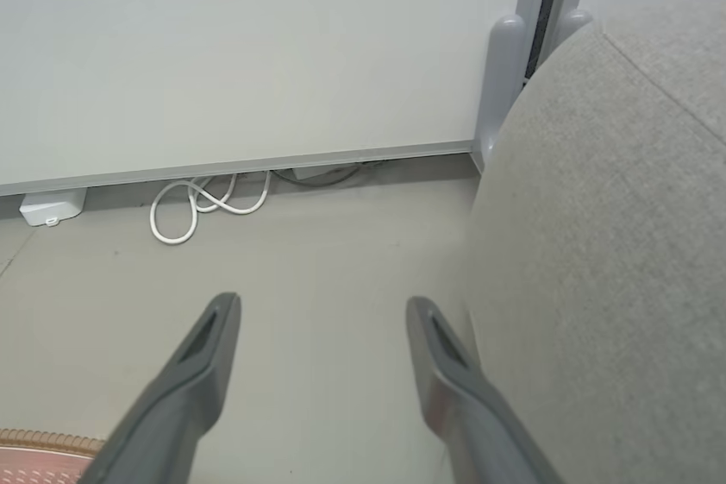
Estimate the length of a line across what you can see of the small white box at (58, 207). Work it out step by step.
Actual size ≈ 10.0 cm
Opposite edges: (20, 211), (82, 205)
Size in the image = √((82 − 20)² + (211 − 205)²) = 62 px
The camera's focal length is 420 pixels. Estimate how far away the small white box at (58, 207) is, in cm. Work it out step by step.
Depth = focal length × actual size ÷ size in the image = 420 × 10.0 ÷ 62 = 67.7 cm
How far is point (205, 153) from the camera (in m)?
0.628
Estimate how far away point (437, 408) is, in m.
0.081
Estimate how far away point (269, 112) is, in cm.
58.1
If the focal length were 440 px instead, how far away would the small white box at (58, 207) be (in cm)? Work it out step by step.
Depth = focal length × actual size ÷ size in the image = 440 × 10.0 ÷ 62 = 71.0 cm
